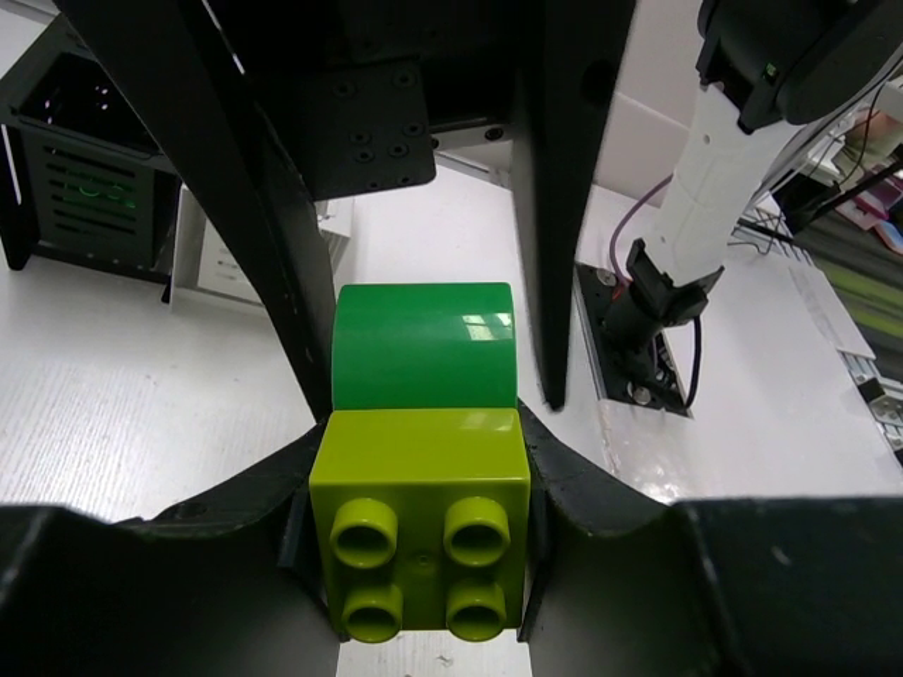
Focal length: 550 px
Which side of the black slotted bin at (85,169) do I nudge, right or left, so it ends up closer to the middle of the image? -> left
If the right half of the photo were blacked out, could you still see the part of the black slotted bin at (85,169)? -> yes
